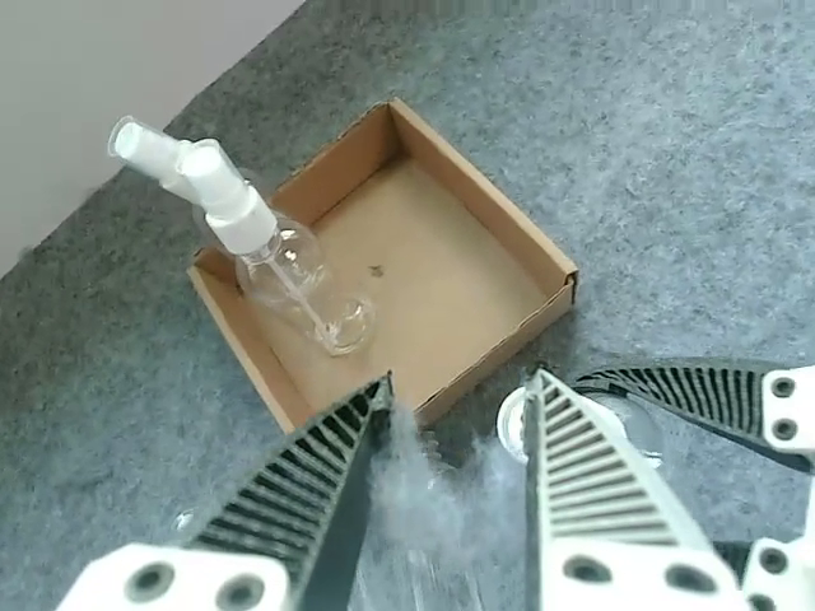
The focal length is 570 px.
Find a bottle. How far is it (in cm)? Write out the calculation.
Position in the image: (284, 274)
Opposite edges: (239, 281), (298, 223)
Apparent size = √((298 − 239)² + (281 − 223)²) = 83 px
True size ≈ 3.8 cm
Depth = focal length × true size ÷ apparent size = 570 × 3.8 ÷ 83 = 26.1 cm
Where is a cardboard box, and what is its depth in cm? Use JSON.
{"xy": [465, 280], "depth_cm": 31.7}
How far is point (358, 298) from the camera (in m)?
0.332
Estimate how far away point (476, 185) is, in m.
0.288
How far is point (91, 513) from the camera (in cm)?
33.3
